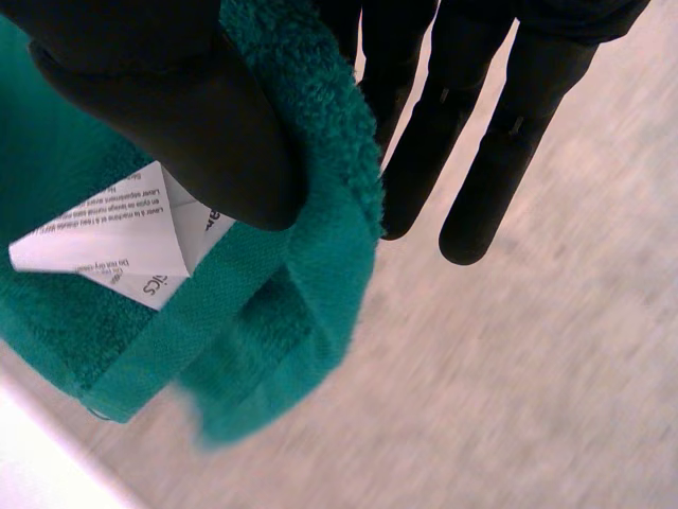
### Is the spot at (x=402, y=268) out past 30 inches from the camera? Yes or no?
no

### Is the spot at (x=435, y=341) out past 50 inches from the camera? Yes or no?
no

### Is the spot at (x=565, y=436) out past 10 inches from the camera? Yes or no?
yes

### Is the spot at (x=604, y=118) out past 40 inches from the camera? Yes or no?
no

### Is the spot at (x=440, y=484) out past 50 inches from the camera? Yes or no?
no

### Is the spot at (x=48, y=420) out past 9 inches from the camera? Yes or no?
yes

